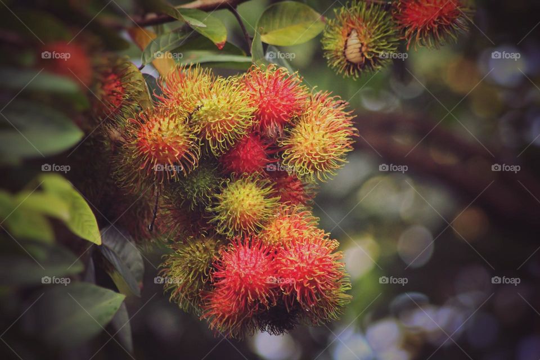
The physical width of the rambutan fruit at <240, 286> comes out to 43mm.
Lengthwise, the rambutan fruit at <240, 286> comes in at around 65mm.
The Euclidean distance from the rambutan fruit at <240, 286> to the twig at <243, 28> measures 188mm.
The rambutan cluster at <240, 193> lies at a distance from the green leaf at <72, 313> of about 129mm.
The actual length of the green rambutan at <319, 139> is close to 59mm.
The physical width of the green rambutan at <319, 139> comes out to 40mm.
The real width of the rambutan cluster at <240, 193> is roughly 143mm.
